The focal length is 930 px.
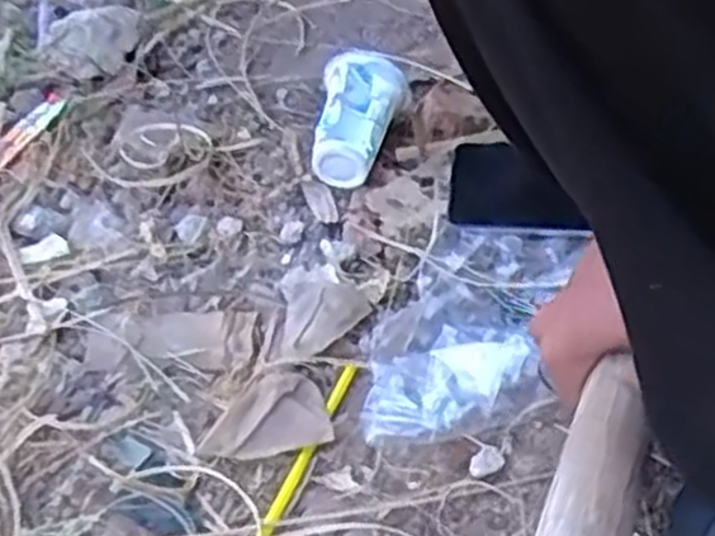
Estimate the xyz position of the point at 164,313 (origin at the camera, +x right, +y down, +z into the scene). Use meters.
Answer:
(-0.123, 0.030, 0.633)

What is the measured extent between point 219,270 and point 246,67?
249mm

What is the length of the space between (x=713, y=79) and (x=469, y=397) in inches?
14.60

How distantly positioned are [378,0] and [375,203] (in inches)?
11.77

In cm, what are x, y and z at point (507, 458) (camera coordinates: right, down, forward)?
(8.5, 10.7, 51.0)

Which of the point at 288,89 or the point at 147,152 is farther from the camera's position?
the point at 288,89

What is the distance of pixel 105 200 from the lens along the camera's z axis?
0.734 metres

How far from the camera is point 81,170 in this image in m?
0.759

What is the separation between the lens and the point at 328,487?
0.519 m

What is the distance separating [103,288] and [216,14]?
383 millimetres

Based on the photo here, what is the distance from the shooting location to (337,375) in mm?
590

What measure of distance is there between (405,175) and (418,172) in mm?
14

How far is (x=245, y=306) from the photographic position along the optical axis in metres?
0.644

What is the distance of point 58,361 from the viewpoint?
622 millimetres

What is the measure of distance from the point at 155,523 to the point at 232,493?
1.66 inches

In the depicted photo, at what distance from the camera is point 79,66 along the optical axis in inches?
34.80

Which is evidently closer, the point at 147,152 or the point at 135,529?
the point at 135,529

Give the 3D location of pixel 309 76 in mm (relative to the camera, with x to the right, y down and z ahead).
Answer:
(-38, -167, 827)

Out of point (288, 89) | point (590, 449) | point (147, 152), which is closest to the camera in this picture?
point (590, 449)

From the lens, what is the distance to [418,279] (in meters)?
0.633

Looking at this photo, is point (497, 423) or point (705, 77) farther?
point (497, 423)

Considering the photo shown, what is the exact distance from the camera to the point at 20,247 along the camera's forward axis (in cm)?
70.4

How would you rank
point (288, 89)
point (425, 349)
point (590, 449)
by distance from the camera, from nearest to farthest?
point (590, 449)
point (425, 349)
point (288, 89)
